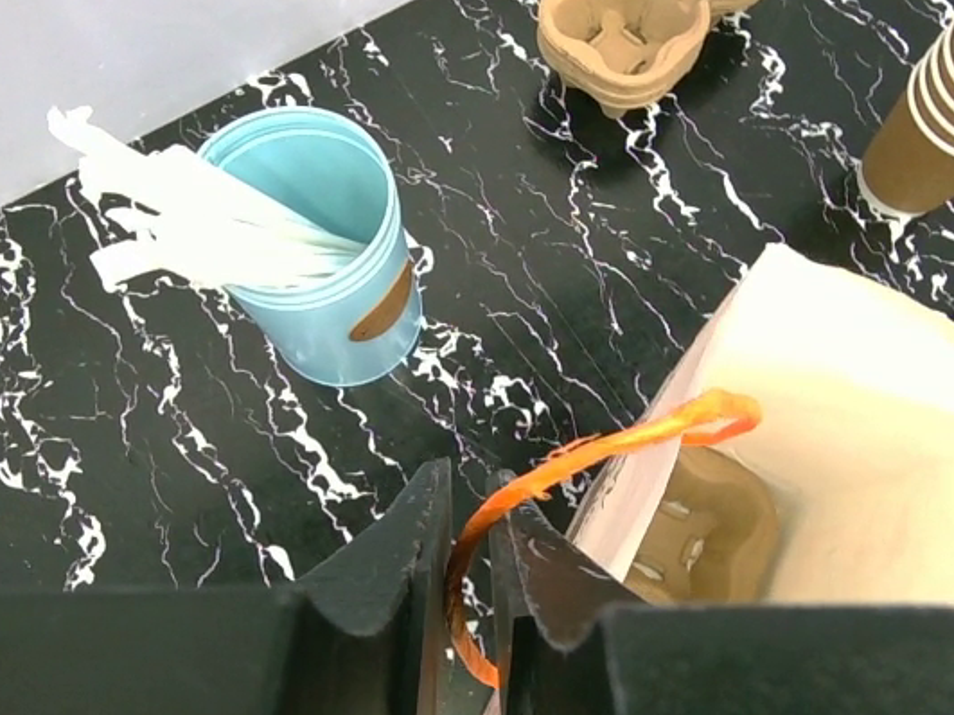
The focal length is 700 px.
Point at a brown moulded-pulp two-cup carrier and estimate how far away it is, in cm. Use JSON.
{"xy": [626, 18], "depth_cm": 52.2}
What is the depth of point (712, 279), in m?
0.50
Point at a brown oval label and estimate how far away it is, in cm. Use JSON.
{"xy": [378, 322], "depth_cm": 40.1}
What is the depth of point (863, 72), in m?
0.54
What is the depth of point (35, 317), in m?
0.49
